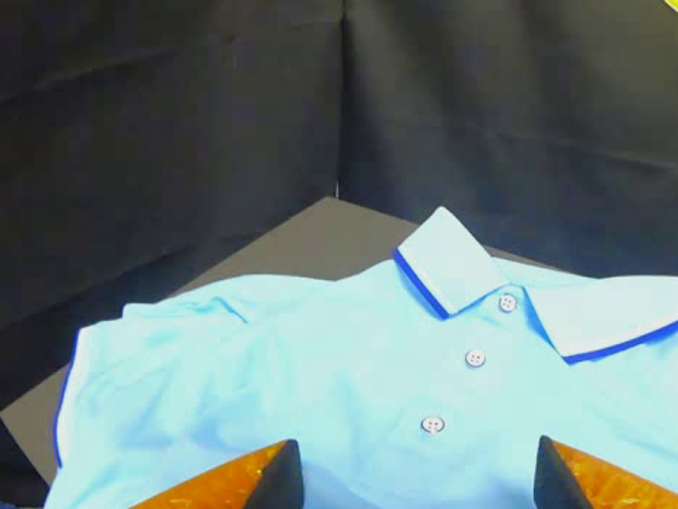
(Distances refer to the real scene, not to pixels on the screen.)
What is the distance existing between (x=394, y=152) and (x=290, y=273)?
60.7 cm

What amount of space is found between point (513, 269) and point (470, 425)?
14.2 cm

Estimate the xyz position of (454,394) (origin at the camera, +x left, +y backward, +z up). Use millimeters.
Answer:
(-49, -198, -71)

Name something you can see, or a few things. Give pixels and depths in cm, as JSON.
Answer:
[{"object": "dark grey counter", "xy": [315, 236], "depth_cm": 37.2}, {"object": "light blue short-sleeved polo shirt", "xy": [419, 417], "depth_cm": 18.7}]

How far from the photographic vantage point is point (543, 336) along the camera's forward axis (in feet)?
0.737

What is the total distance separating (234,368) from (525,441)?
0.453 feet

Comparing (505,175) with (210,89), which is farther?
(505,175)

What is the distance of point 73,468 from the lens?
0.160m

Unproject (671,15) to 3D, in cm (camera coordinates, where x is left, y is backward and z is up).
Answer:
(-48.9, -51.8, 44.2)

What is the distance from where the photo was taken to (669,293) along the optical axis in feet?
0.755

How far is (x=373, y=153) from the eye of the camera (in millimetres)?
890

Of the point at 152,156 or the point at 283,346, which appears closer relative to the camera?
the point at 283,346

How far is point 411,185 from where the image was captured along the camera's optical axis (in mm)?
899

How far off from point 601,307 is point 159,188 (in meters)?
0.660

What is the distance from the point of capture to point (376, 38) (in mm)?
750

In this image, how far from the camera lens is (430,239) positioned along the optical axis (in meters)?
0.285

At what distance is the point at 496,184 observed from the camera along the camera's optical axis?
82.3cm

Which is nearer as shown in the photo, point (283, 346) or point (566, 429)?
point (566, 429)
